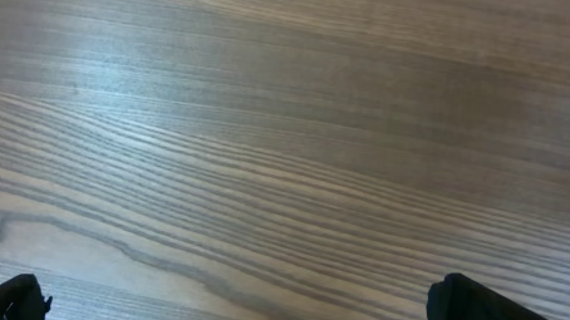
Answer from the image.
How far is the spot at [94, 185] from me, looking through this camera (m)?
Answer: 0.363m
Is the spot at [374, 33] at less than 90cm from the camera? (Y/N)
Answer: Y
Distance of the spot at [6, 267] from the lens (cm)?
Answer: 35.2cm
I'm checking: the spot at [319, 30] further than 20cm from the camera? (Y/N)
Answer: Y
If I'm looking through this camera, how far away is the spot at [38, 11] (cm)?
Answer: 37.7cm
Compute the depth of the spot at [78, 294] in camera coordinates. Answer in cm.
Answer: 35.3cm
